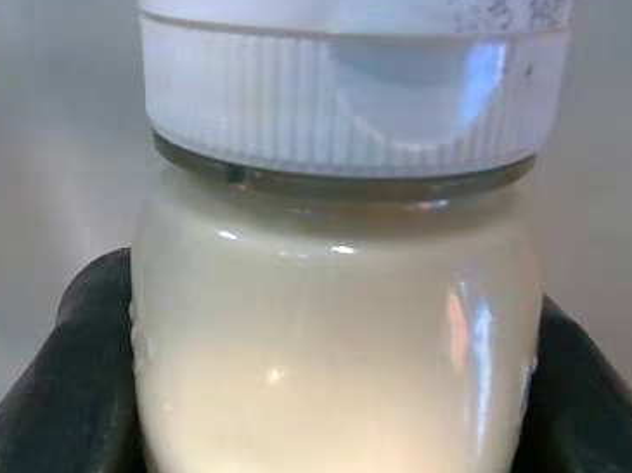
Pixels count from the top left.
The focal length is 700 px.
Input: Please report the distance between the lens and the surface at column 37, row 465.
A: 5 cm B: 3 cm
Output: A: 5 cm
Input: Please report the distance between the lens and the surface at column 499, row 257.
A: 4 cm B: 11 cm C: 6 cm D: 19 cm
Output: C: 6 cm
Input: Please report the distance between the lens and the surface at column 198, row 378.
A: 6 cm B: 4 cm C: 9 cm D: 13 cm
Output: A: 6 cm
